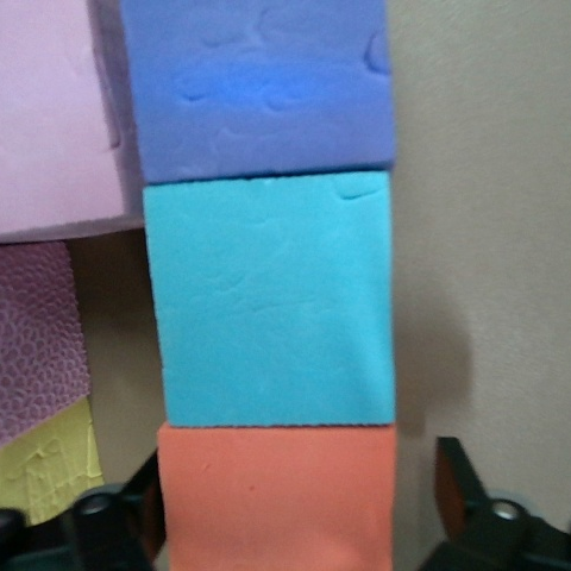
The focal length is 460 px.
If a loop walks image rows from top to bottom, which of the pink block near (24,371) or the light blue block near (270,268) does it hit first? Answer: the light blue block
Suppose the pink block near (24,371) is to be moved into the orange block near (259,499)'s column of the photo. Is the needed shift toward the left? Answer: no
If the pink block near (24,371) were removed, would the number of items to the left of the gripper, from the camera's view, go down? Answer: yes
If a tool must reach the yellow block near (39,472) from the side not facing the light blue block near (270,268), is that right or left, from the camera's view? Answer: left
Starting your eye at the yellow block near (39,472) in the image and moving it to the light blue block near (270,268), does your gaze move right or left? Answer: right
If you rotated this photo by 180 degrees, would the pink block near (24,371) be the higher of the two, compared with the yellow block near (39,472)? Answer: no
